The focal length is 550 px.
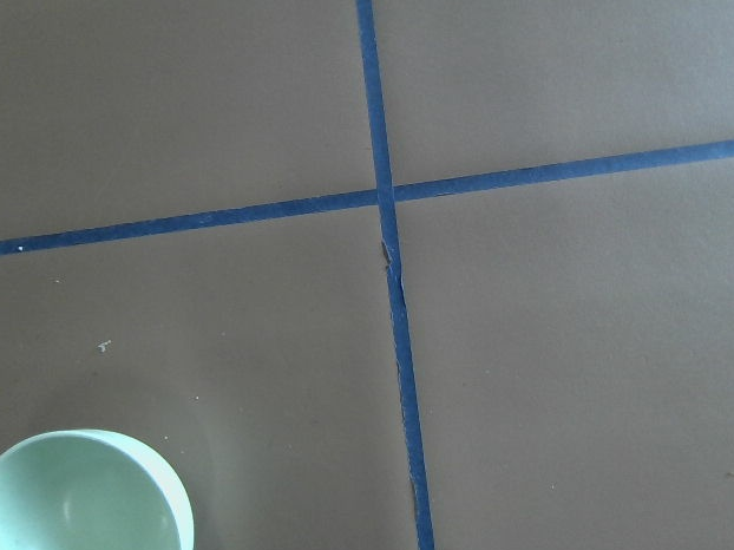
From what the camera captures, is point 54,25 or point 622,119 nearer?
point 622,119

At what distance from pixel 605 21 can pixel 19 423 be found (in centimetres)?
46.6

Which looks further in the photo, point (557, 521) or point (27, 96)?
point (27, 96)

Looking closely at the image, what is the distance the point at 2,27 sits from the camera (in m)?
0.377

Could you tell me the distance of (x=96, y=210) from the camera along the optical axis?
1.211ft

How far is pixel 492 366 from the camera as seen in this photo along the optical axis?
0.341 m

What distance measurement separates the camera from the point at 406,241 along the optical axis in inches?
13.65

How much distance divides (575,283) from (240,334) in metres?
0.215

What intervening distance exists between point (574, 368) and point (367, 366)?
0.419 ft

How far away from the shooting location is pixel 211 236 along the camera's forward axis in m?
0.360

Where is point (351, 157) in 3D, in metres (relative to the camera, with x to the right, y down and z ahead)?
(-0.010, -0.076, 0.351)

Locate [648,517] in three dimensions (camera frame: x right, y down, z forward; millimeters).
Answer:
(171, 147, 330)

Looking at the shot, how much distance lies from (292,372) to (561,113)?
0.235m

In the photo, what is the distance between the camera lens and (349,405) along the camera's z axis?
1.148ft

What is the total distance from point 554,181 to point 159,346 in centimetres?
27.6

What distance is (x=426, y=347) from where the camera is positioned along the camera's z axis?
345mm

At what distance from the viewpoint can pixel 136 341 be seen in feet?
1.200

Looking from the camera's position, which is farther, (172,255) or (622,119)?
(172,255)

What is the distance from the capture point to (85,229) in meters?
0.370

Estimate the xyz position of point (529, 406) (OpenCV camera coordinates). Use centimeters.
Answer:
(10.1, 8.2, 33.8)

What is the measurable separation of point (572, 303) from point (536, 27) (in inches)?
6.83
